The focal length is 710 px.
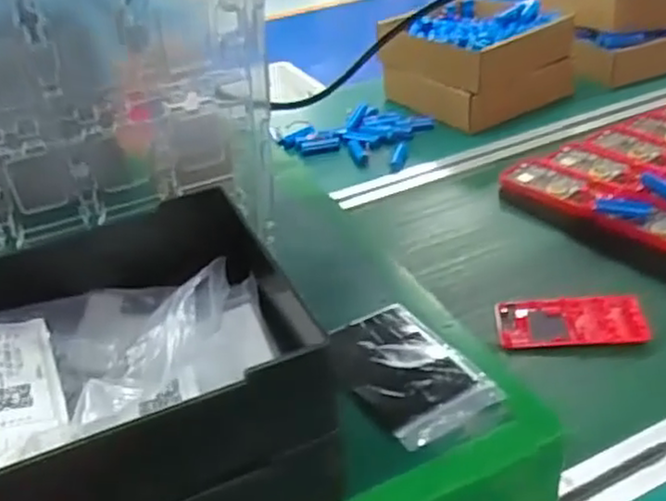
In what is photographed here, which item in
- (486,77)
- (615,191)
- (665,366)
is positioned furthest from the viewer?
(486,77)

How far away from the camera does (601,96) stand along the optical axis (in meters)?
0.973

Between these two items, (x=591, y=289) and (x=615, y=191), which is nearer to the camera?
(x=591, y=289)

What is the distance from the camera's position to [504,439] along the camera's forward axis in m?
0.380

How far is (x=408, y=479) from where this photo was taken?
367 millimetres

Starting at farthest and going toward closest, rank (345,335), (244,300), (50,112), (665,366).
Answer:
(665,366)
(345,335)
(244,300)
(50,112)

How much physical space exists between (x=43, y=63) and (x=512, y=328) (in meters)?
0.434

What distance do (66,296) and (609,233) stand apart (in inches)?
20.84

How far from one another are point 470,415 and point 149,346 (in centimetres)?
18.2

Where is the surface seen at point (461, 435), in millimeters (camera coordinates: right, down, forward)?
(71, 102, 384)

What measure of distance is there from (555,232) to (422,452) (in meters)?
0.426

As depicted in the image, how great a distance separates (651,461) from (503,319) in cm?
18.5

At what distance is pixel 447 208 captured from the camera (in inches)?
31.76

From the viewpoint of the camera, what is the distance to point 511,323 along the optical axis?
0.622 meters

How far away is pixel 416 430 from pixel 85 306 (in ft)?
0.648

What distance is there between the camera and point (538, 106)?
948 mm

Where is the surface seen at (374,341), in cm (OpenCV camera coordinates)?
(2.7, 5.8, 44.5)

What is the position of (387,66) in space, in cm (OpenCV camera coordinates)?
(7.8, -26.1, 101.5)

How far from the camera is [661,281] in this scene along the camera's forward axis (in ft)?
2.150

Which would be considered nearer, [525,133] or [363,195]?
[363,195]

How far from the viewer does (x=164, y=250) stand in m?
0.449

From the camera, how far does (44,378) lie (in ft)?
1.063

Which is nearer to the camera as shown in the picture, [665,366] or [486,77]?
[665,366]
